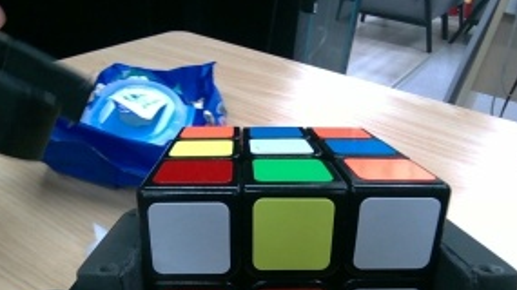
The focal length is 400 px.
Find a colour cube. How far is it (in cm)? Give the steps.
Pixel: (292, 212)
Edges: (144, 268), (432, 274)
Apparent span = √((432 − 144)² + (274 − 268)²) = 288 px
Actual span ≈ 5.3 cm
Distance = focal length × actual span / apparent span = 400 × 5.3 / 288 = 7.4 cm
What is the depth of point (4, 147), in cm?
13.1
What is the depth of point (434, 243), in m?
0.07
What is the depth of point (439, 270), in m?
0.07
